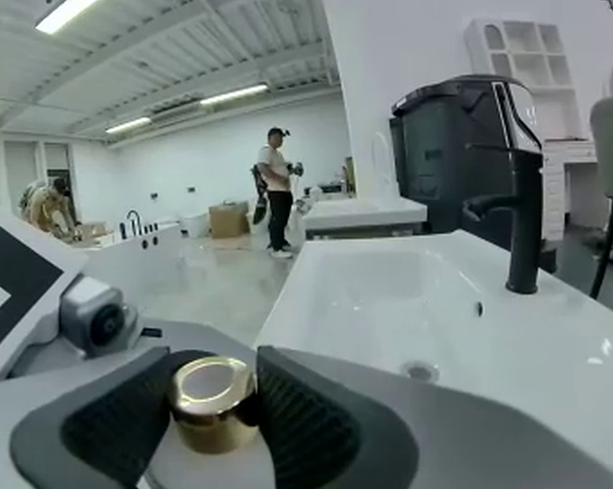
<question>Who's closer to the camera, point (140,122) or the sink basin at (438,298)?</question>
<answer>The sink basin at (438,298)</answer>
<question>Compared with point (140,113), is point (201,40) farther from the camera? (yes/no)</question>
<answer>No</answer>
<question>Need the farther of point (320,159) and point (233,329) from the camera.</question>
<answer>Point (320,159)</answer>
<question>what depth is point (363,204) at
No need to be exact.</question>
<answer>About 1.4m</answer>
